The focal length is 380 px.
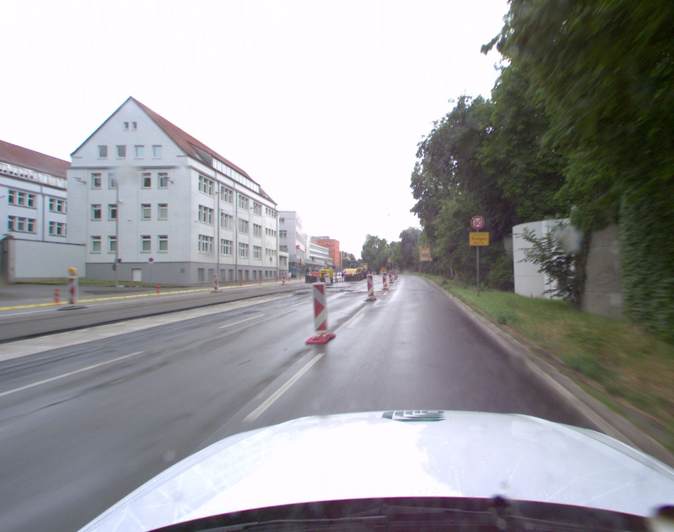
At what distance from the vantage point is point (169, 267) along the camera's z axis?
4958 centimetres

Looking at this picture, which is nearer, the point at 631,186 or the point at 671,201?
the point at 671,201

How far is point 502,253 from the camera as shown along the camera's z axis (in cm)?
2410

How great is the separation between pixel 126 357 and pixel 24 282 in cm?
4489

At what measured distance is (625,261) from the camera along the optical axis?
324 inches

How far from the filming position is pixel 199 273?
51545 mm

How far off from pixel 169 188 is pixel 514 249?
4189 centimetres

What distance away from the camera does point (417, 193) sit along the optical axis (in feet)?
217

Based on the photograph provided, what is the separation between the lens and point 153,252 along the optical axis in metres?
50.0

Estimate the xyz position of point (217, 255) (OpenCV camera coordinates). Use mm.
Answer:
(-15403, -1462, 55611)

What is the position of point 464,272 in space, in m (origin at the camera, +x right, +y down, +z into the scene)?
(10.64, 0.53, 29.85)

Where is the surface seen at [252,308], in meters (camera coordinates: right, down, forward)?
(-3.27, 1.72, 16.63)

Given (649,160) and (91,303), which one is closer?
(649,160)

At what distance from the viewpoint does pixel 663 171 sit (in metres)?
5.41

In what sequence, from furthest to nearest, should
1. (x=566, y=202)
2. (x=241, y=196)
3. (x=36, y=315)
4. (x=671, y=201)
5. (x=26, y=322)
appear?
(x=241, y=196) > (x=566, y=202) > (x=36, y=315) > (x=26, y=322) > (x=671, y=201)

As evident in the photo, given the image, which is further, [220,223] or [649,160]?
[220,223]

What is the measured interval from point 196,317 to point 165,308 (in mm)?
3347

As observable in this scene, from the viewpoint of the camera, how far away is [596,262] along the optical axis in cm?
1134

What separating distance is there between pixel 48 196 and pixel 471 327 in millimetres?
77442

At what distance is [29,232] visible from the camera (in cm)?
6691

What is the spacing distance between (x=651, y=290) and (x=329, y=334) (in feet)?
23.4

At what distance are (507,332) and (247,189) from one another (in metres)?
63.3

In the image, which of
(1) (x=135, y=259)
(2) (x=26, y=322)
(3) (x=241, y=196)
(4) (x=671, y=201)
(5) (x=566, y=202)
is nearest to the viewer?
(4) (x=671, y=201)
